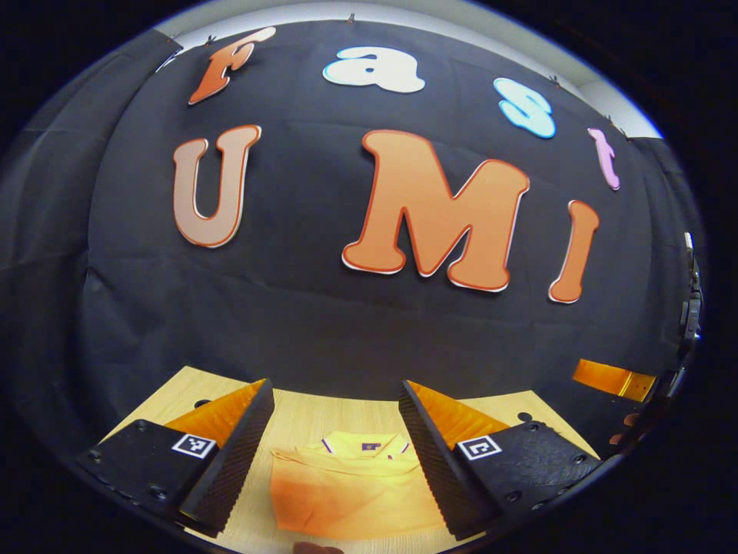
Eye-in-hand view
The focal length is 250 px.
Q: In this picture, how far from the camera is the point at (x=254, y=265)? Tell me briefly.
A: Close to 307 mm.
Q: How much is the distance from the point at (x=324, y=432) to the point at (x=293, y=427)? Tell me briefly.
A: roughly 54 mm
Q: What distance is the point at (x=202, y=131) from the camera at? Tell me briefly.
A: 226 mm from the camera.
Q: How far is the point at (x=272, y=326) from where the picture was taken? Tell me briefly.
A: The point at (x=272, y=326) sits about 342 mm away.
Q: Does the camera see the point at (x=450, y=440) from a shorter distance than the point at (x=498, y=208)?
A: yes
